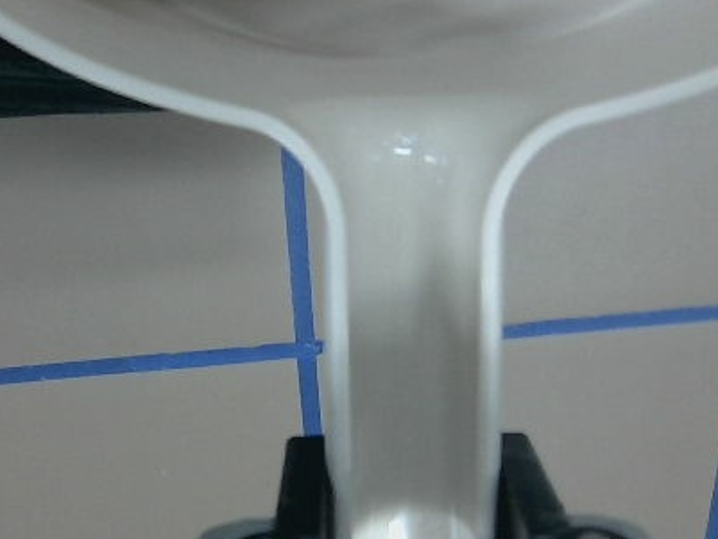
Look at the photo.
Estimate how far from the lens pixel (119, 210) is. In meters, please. 0.382 m.
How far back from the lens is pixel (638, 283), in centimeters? 42.9 cm.
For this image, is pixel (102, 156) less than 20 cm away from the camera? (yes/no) No.
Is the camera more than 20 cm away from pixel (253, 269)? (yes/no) Yes.
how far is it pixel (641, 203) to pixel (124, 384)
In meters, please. 0.272 m.
